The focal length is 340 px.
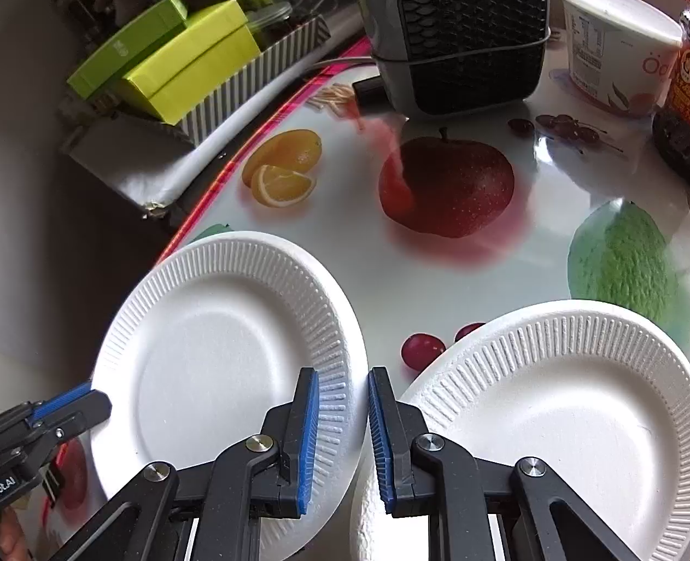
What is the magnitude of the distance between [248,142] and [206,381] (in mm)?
208

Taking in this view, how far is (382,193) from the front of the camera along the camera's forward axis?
7.85 inches

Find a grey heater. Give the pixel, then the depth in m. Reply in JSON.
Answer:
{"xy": [455, 23], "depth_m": 0.134}

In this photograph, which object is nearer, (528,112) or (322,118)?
(528,112)

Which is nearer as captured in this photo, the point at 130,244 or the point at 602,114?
the point at 602,114

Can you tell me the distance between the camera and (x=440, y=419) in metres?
0.124

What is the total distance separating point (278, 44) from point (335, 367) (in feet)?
1.156

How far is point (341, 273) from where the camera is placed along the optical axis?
184 millimetres

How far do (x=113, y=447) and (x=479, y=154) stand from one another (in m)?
0.287

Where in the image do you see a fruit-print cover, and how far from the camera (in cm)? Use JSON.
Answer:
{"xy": [449, 258], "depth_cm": 16.9}

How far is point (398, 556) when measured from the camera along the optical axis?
10.4 cm

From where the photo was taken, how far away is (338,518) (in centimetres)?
12.8

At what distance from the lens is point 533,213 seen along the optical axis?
0.541ft

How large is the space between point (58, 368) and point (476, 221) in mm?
1222

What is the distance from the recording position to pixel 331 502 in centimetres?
10.8

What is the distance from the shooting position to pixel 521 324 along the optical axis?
0.124 meters

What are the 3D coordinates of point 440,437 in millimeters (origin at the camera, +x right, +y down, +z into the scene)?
(25, 40, 78)

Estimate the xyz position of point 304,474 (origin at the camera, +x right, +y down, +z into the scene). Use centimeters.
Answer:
(-1.0, 4.7, 7.1)

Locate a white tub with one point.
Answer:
(613,45)

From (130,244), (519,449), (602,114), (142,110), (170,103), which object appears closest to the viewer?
(519,449)
